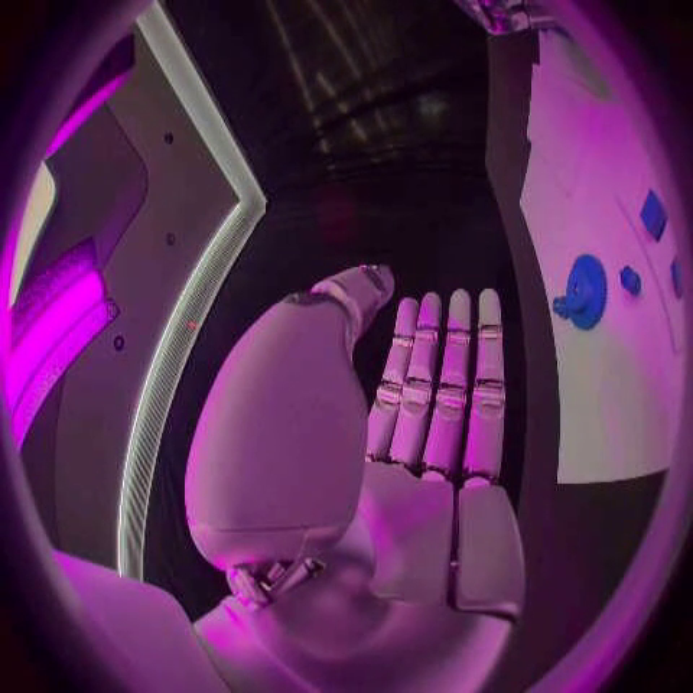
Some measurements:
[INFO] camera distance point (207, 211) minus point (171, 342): 0.23 metres
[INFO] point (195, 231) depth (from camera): 1.20 metres
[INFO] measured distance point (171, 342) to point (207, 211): 0.93 metres
